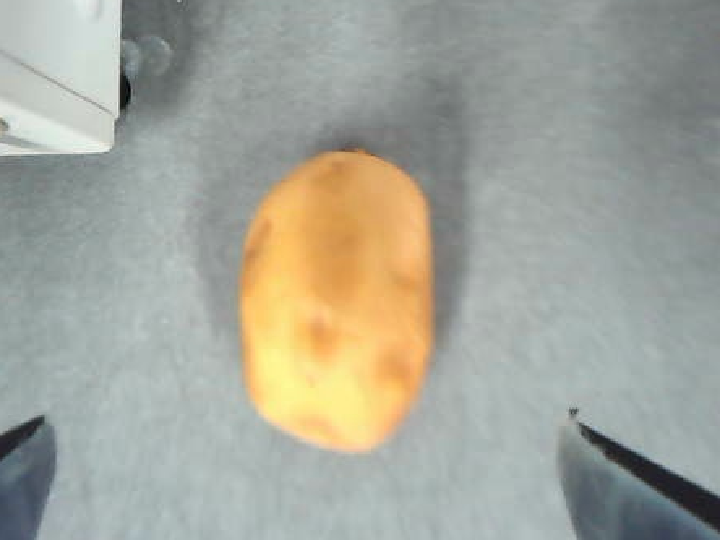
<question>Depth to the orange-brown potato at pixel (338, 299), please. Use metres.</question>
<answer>0.217 m</answer>
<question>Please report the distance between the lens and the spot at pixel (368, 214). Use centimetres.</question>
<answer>22.1 cm</answer>
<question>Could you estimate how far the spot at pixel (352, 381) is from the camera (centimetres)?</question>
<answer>21.6 cm</answer>
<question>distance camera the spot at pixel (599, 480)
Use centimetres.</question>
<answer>11.9 cm</answer>
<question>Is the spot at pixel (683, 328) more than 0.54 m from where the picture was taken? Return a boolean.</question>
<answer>false</answer>
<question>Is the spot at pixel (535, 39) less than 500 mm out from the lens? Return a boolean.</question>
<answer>true</answer>
